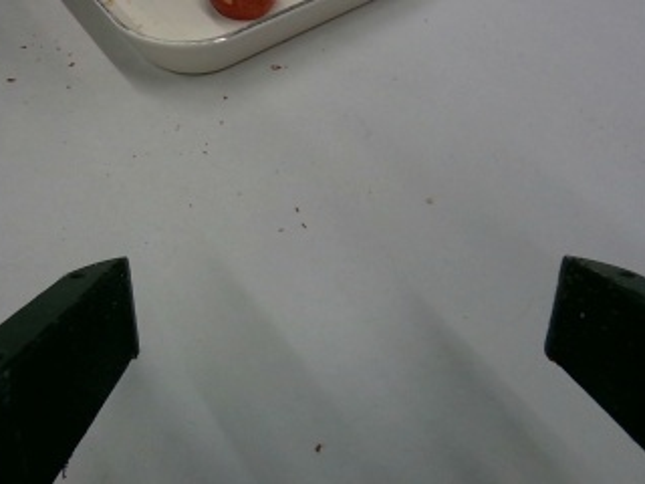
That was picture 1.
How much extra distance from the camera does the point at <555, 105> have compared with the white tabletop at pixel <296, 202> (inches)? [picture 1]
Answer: Around 1.3 inches
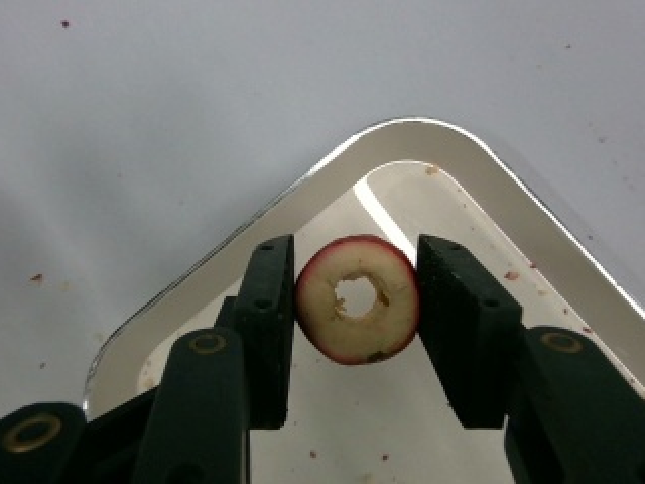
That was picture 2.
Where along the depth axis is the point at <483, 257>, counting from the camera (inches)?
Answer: Around 5.6 inches
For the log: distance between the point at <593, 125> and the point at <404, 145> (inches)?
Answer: Around 2.5 inches
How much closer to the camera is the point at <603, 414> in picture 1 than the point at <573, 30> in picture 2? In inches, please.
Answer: 1.2 inches
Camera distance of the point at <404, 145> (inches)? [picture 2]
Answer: Around 5.6 inches
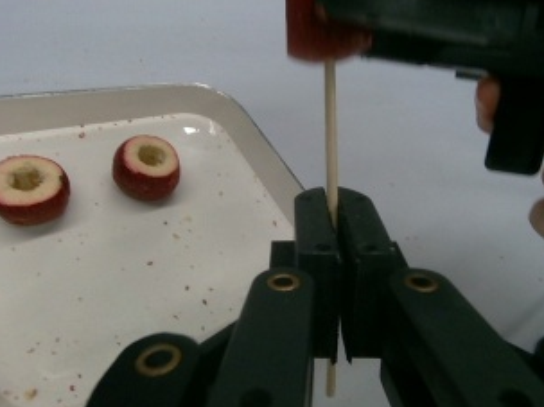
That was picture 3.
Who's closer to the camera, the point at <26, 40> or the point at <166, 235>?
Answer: The point at <166, 235>
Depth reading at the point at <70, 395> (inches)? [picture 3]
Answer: Around 5.2 inches
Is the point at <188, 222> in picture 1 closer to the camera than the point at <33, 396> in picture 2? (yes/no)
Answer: Yes
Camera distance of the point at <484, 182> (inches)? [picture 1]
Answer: Around 6.0 inches
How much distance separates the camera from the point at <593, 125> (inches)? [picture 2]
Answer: Around 5.7 inches
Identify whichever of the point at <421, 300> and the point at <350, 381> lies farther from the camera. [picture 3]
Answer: The point at <350, 381>
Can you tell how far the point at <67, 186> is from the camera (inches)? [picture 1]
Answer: Around 5.3 inches
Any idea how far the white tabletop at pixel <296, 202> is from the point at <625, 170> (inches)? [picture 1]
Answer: Around 4.7 inches
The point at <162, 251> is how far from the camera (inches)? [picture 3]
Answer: Around 6.9 inches
